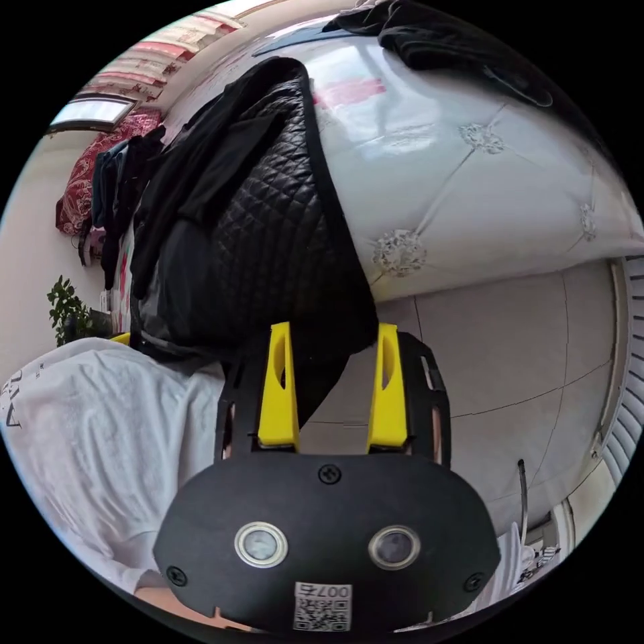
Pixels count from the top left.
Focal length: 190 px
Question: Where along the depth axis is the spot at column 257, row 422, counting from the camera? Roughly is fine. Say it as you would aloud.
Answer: three inches

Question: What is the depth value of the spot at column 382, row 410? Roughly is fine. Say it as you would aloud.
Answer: three inches

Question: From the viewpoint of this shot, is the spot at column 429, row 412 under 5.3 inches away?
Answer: yes

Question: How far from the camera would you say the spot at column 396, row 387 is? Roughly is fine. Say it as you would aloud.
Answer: three inches

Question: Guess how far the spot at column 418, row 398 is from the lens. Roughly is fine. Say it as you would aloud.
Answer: three inches

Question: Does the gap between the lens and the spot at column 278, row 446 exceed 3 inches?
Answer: no

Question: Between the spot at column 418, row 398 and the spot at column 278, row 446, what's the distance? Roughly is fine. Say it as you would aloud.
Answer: two inches

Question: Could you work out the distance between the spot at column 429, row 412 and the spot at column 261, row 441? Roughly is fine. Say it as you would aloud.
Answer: three inches

